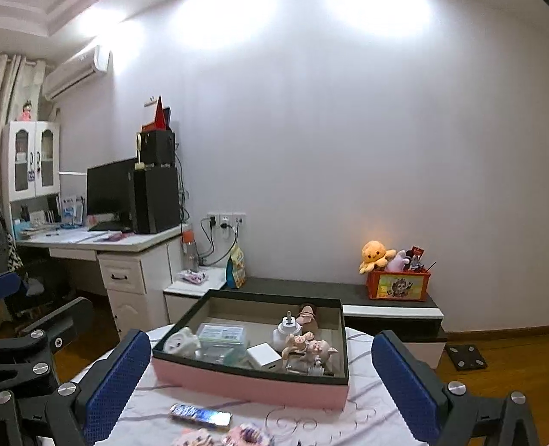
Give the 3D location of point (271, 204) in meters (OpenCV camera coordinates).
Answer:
(-0.019, -0.103, 1.473)

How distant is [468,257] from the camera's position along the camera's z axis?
1.285 metres

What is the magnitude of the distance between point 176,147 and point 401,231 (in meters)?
1.413

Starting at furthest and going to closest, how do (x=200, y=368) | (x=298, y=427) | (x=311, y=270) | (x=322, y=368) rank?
1. (x=311, y=270)
2. (x=322, y=368)
3. (x=200, y=368)
4. (x=298, y=427)

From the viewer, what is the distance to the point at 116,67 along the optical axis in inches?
60.79

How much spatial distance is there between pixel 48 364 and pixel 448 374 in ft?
5.377

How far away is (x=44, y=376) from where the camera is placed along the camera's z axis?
58 mm

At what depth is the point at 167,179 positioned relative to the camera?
4.569ft

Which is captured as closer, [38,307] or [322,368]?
[322,368]

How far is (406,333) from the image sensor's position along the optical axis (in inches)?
42.69

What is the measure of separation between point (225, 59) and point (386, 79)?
949 mm

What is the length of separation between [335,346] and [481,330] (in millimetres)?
1696

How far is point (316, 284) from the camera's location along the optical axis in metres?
1.436

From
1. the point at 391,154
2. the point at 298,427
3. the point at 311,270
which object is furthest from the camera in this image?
the point at 311,270

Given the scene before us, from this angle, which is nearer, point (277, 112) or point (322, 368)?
point (322, 368)

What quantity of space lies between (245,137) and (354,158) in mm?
607

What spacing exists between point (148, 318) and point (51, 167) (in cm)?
177.2

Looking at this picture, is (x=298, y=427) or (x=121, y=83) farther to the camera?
(x=121, y=83)

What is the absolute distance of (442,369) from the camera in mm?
1109

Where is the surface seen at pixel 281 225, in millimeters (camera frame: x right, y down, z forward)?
(40, 14, 1478)

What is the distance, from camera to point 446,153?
1.237m

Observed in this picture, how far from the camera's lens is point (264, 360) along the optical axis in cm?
34.6

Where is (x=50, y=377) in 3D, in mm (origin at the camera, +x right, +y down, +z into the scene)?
(-86, 56, 61)
